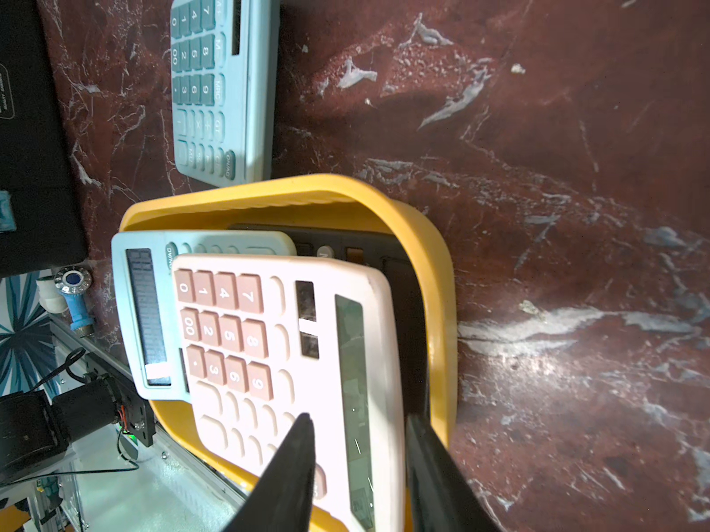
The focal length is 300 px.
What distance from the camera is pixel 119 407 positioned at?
430mm

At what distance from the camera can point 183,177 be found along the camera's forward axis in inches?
10.93

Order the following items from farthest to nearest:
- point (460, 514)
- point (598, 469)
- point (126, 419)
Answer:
point (126, 419)
point (598, 469)
point (460, 514)

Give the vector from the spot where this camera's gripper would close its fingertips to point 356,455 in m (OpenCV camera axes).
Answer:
(-0.001, 0.025, 0.031)

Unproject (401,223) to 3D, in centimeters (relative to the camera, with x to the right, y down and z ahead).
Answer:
(1.6, -1.3, 9.9)

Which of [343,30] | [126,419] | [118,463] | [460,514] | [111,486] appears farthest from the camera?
[111,486]

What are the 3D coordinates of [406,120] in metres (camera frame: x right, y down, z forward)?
(0.028, -0.073, 0.159)

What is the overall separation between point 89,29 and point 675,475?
1.867 feet

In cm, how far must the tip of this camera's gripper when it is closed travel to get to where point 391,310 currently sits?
3.8

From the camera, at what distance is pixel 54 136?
39.8 cm

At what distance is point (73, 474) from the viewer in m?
0.703

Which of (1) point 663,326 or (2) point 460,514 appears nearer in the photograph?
(2) point 460,514

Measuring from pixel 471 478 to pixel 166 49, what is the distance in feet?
1.255

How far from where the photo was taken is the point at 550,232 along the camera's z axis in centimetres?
13.3

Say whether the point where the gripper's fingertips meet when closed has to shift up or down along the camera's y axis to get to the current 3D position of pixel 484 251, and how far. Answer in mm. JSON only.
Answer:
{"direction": "up", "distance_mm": 56}

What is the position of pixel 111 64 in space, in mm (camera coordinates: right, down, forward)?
(-256, -198, 313)

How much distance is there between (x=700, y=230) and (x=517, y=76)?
0.291 feet

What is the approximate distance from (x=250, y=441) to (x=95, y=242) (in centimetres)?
41.2

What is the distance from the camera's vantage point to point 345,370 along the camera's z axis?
0.122 metres

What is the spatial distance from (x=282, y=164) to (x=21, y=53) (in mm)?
431

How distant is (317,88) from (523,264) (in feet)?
0.500

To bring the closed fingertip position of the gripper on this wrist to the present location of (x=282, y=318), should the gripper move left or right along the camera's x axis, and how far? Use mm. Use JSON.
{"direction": "left", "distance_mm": 35}

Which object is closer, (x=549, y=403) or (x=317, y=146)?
(x=549, y=403)

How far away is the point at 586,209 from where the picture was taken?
125 mm

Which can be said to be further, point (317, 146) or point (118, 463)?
point (118, 463)

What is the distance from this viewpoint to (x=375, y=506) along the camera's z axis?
11.8 cm

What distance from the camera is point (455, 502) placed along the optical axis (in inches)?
2.44
